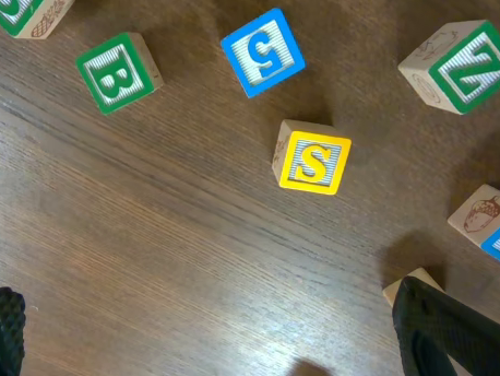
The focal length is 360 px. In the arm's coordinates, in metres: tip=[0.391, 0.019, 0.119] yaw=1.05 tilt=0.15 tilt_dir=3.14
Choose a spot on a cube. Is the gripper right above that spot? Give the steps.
Cube: at (461, 66)
Going straight down, the gripper lands at: (212, 168)
Gap right in the image: about 0.111 m
Gap up in the image: about 0.061 m
Image right, in the arm's axes = (cos(yaw), sin(yaw)) = (cos(1.05), sin(1.05)) = (0.498, 0.867)
Image up, in the arm's axes = (-sin(yaw), cos(yaw)) = (-0.867, 0.498)
Move = gap right * image right + gap up * image up = 0.111 * (0.498, 0.867) + 0.061 * (-0.867, 0.498) = (0.002, 0.127) m
New position = tip + move = (0.391, 0.019) + (0.002, 0.127) = (0.393, 0.146) m
Length of the move = sqrt(0.002^2 + 0.127^2) = 0.127 m
Lined up (within 0.02 m)? 0.127 >= 0.02, so no
